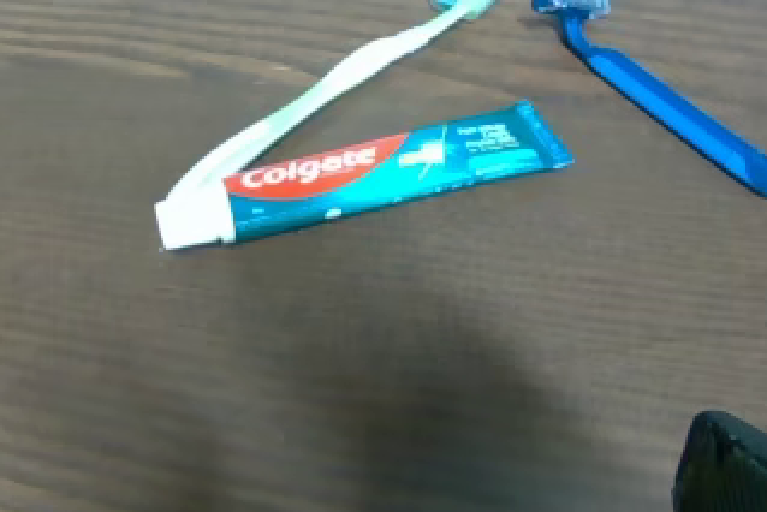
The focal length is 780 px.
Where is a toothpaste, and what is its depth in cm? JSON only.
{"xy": [287, 195], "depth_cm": 26.1}
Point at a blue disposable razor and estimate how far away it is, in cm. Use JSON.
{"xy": [575, 6], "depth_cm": 31.7}
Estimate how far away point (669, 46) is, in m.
0.324
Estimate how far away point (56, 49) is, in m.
0.337
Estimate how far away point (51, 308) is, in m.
0.252
